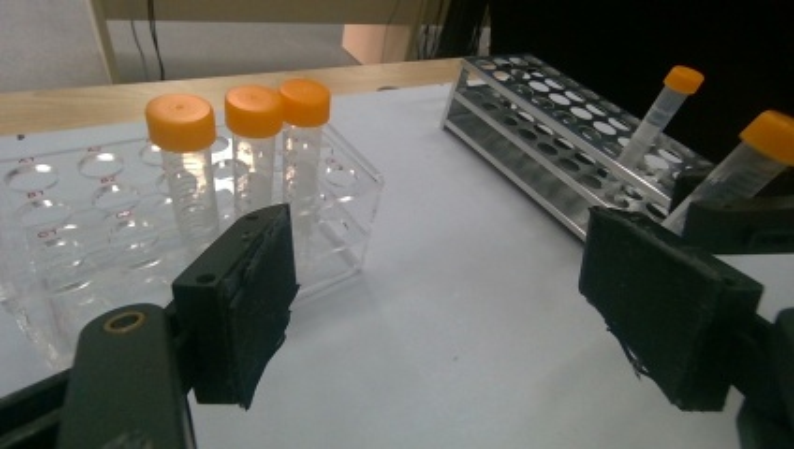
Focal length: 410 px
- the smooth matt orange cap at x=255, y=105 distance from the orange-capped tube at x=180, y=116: 26 mm.
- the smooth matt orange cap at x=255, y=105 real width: 20 mm.
